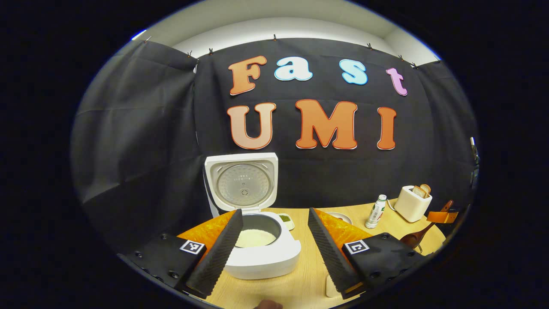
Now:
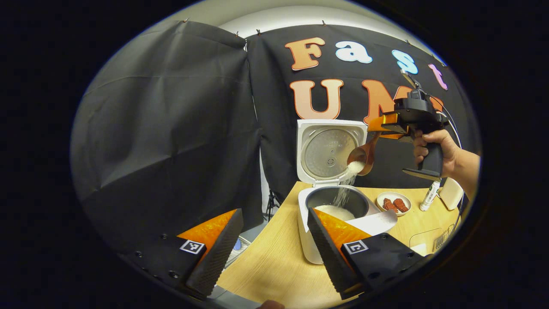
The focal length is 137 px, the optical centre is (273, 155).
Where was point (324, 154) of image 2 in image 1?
[237, 186]
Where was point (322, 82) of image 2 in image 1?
[256, 107]
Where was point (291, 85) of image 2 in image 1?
[228, 111]
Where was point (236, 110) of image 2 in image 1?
[176, 138]
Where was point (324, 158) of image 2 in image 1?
[238, 190]
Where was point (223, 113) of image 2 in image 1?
[164, 142]
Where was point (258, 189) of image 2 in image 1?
[206, 211]
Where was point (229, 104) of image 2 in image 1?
[169, 132]
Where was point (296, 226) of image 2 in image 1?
hidden
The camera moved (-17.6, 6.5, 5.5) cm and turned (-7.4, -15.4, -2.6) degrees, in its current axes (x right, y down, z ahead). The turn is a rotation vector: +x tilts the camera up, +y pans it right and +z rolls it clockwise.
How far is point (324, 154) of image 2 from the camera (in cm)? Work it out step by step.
Match in image 1: (237, 186)
Lens distortion: too large to triangulate
Depth ≈ 43.6 cm
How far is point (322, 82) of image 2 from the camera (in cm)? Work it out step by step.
Match in image 1: (256, 107)
Lens distortion: too large to triangulate
Depth ≈ 68.1 cm
